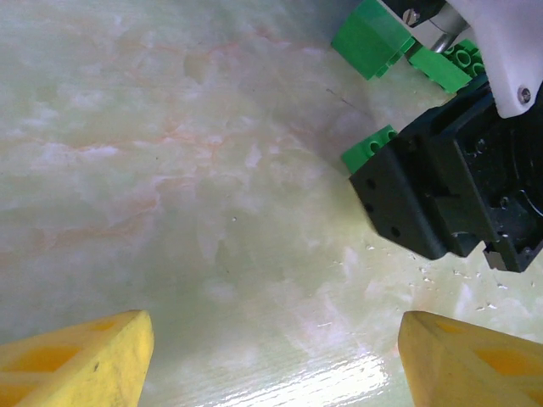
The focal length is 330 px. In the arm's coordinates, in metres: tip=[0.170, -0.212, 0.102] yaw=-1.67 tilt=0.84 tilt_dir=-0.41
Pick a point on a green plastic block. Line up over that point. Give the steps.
Green plastic block: at (372, 40)
Going straight down, the gripper lands at: (222, 303)
Error right in the image ≈ 0.082 m
Error up in the image ≈ 0.163 m
Image right, in the arm's axes = (cos(yaw), sin(yaw)) = (cos(-1.67), sin(-1.67)) = (-0.099, -0.995)
Image up, in the arm's axes = (-sin(yaw), cos(yaw)) = (0.995, -0.099)
Move = error right * image right + error up * image up = 0.082 * (-0.099, -0.995) + 0.163 * (0.995, -0.099) = (0.154, -0.098) m
Goal = tip + move = (0.170, -0.212) + (0.154, -0.098) = (0.324, -0.310) m
Distance to move = sqrt(0.154^2 + (-0.098)^2) = 0.183 m
Lined up before the move (within 0.02 m)? 0.183 >= 0.02, so no
